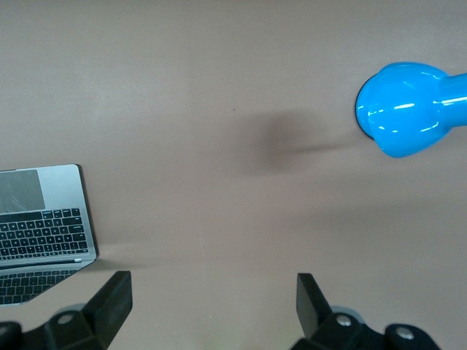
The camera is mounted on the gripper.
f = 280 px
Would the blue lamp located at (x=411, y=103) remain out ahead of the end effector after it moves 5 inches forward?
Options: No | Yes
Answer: Yes
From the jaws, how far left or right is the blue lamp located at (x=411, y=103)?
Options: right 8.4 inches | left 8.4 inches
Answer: right 8.4 inches
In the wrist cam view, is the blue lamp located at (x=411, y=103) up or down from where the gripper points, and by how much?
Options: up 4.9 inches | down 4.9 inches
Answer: up 4.9 inches
